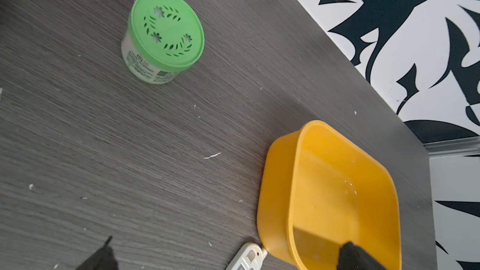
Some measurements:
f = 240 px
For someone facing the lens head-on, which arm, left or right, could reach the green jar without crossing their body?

right

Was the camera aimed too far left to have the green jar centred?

no

